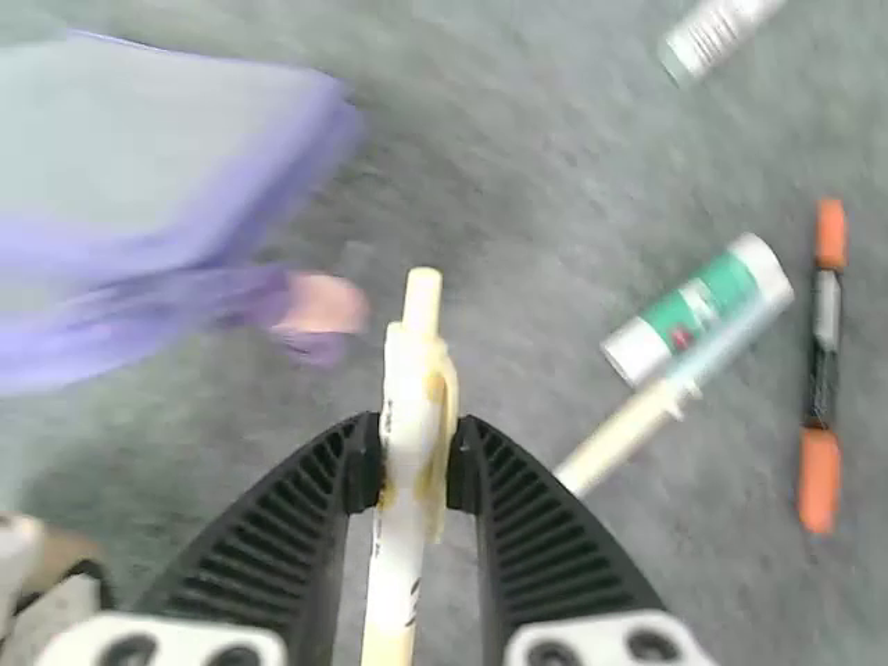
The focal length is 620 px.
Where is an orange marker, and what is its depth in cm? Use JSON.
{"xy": [824, 364], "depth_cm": 28.1}
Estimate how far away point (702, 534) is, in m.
0.287
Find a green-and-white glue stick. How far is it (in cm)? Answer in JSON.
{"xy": [697, 307], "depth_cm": 27.1}
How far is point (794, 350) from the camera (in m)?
0.287
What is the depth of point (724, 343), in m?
0.279
